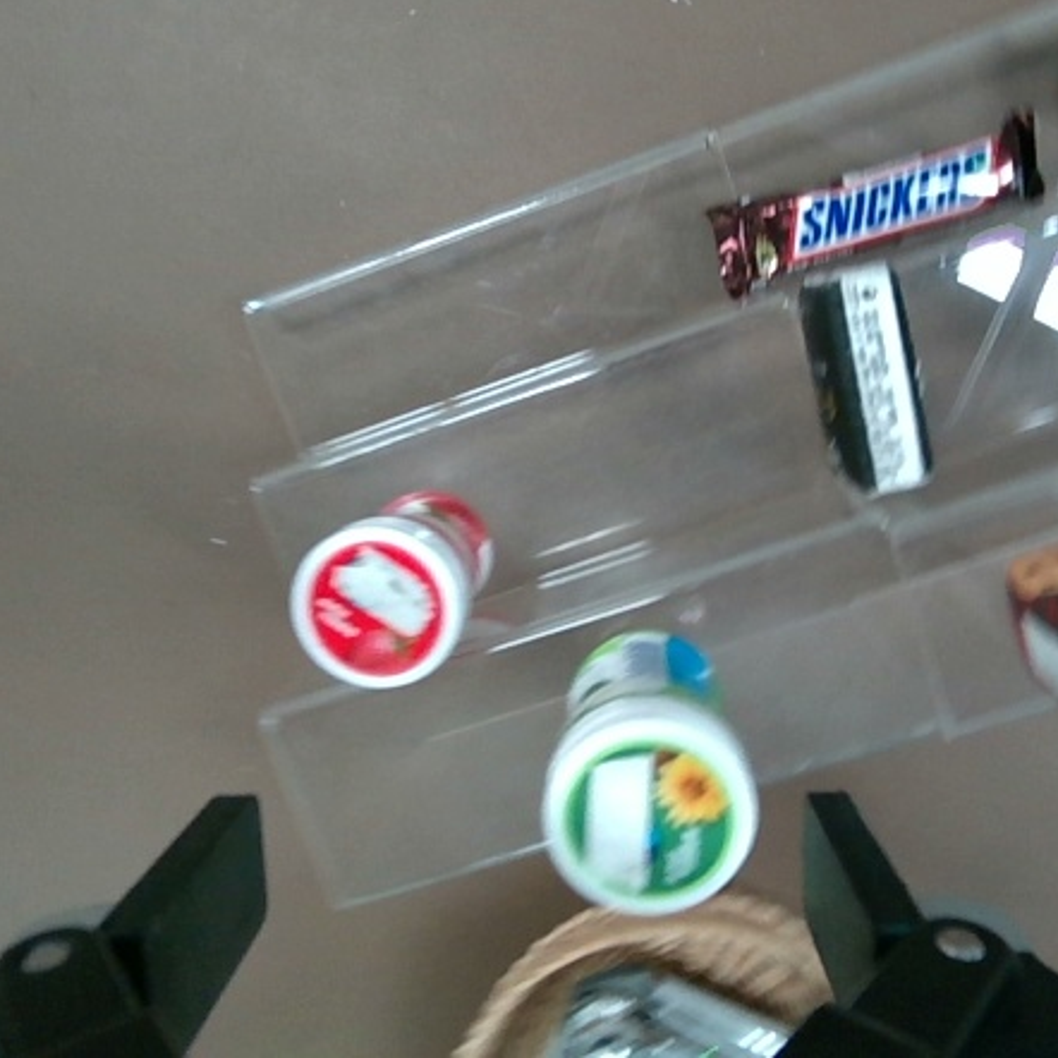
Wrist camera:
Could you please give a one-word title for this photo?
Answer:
Snacks
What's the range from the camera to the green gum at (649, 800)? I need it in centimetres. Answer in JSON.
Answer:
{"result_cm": 23.8}
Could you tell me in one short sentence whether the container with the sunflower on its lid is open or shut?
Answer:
It is shut, with its lid on.
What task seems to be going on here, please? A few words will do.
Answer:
Picking items from a display stand
